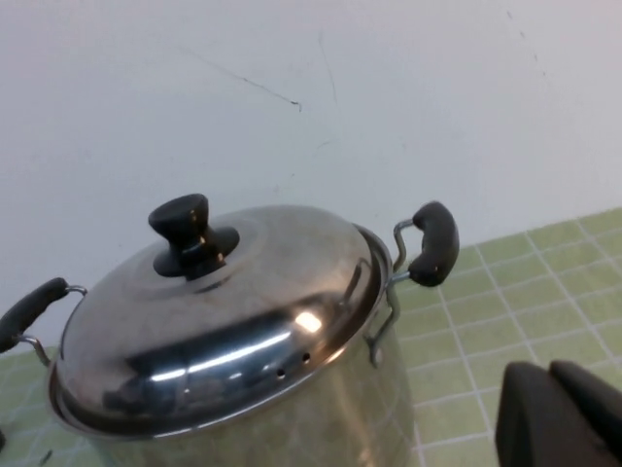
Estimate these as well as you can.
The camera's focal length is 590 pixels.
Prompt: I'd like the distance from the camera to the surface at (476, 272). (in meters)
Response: ~0.586m

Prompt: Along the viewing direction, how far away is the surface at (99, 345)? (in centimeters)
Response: ~33.3cm

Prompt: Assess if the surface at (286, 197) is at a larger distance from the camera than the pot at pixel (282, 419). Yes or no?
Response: yes

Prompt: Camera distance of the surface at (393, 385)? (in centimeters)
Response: ~37.7cm

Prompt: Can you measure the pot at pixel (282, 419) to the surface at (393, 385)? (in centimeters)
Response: ~9.7cm

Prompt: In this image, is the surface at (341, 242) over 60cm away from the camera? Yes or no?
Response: no

